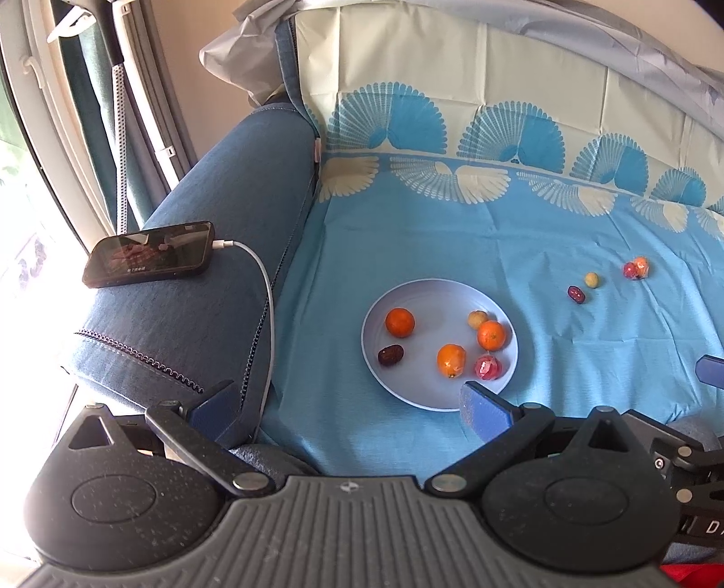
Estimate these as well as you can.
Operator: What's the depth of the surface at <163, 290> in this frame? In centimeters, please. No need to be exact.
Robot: 29 centimeters
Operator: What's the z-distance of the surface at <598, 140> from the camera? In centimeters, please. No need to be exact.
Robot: 57 centimeters
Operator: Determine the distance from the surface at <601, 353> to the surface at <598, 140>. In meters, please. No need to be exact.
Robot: 0.55 meters
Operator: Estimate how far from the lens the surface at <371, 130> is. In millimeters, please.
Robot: 651 millimeters
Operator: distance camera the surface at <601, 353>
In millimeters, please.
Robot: 376 millimeters
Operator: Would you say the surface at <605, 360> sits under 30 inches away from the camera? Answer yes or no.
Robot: yes
